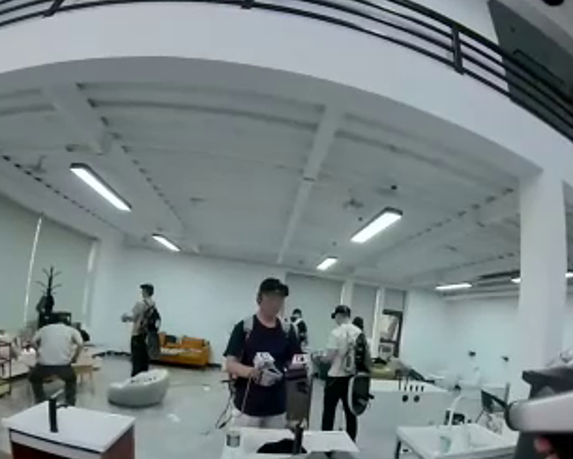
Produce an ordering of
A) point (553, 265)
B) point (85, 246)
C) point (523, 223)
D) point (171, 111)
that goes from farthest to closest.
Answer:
1. point (85, 246)
2. point (171, 111)
3. point (523, 223)
4. point (553, 265)

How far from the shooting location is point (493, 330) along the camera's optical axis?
4.309m

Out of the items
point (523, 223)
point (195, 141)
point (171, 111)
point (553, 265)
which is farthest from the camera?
point (195, 141)

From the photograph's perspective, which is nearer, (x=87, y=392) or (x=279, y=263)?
(x=87, y=392)

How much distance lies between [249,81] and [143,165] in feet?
7.263

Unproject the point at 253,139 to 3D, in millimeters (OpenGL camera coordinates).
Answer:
(-301, 818, -2662)

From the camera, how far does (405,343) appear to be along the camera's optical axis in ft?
14.342

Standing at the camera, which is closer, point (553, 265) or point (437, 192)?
point (553, 265)

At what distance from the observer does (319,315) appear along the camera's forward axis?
509.0 centimetres

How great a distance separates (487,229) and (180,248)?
17.124 feet

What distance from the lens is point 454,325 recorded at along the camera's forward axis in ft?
14.588

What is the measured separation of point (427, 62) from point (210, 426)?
4.177 m

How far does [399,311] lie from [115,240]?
5704 millimetres

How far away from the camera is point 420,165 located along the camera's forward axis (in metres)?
2.499

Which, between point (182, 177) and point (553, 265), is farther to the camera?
point (182, 177)

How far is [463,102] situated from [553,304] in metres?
1.457

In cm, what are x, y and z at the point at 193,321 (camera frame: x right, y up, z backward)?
(-180.6, -166.5, -514.8)

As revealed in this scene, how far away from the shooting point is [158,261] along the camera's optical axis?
5.444 m

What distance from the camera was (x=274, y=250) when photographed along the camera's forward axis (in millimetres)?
5318

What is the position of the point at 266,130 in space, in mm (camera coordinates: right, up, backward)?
(-176, 855, -2512)

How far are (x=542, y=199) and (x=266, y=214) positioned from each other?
3.461 m

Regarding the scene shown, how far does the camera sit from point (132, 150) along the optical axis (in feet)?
9.862

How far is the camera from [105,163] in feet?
10.671
